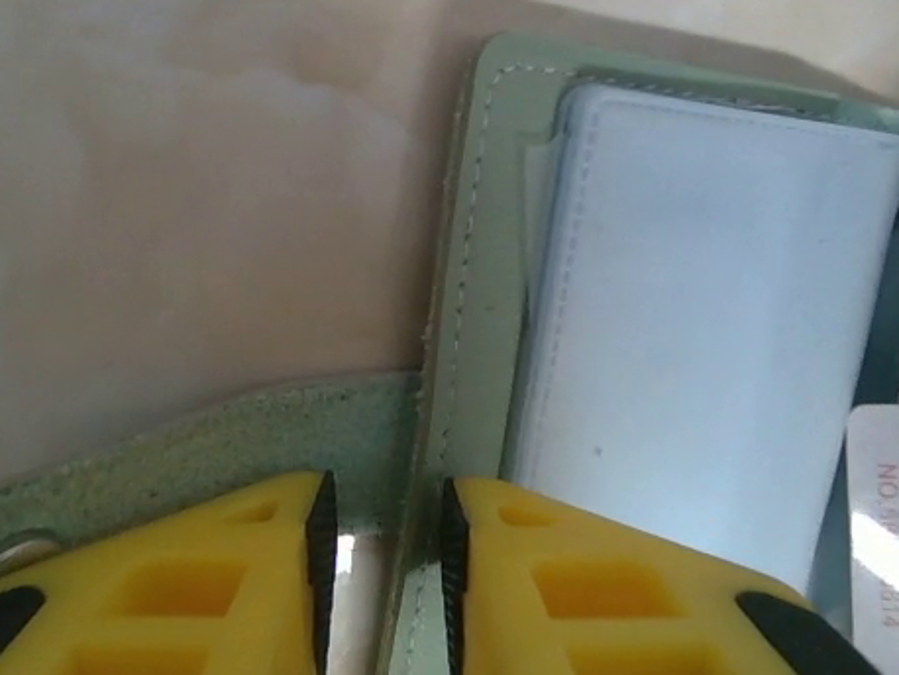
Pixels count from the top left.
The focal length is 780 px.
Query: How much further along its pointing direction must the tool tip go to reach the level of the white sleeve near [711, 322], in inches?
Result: 0.7 in more.
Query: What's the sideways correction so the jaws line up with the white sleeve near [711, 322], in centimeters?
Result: Best guess: 4.2 cm right.
